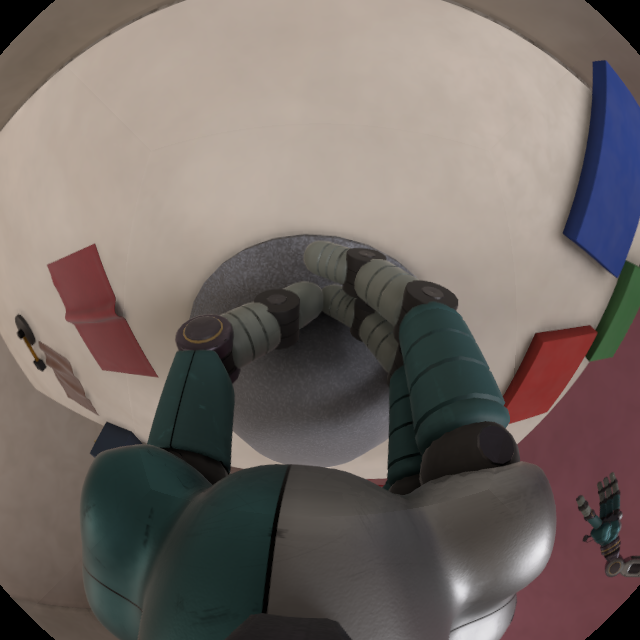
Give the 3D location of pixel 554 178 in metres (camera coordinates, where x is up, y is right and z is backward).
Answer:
(0.160, 0.264, -0.159)

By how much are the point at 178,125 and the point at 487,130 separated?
29.5cm

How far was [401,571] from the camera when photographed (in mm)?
22

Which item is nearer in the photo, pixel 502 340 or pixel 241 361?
pixel 241 361

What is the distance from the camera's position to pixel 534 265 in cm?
22.4

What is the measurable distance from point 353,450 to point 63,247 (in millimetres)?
494

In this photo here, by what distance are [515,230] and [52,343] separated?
0.902m

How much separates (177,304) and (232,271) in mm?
103

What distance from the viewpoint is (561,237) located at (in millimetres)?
197

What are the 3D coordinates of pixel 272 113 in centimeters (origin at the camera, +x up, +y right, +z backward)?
(17.9, -4.1, -16.2)

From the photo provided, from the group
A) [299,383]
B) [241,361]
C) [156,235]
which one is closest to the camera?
[241,361]

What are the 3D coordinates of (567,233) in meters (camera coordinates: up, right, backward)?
(0.105, 0.301, -0.184)

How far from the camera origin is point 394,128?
0.166 m

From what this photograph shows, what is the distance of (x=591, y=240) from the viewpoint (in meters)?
0.165

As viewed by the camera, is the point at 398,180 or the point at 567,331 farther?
the point at 567,331

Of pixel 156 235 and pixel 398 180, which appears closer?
pixel 398 180

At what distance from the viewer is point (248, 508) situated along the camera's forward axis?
3.0 cm

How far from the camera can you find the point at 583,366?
1.071 feet

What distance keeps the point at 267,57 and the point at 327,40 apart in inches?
2.14

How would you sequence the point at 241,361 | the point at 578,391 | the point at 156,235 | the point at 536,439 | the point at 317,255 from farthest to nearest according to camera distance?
1. the point at 536,439
2. the point at 578,391
3. the point at 156,235
4. the point at 317,255
5. the point at 241,361

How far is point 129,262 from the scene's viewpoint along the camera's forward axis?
247 mm

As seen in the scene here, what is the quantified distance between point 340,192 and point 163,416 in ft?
0.696

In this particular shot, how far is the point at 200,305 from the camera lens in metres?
0.268
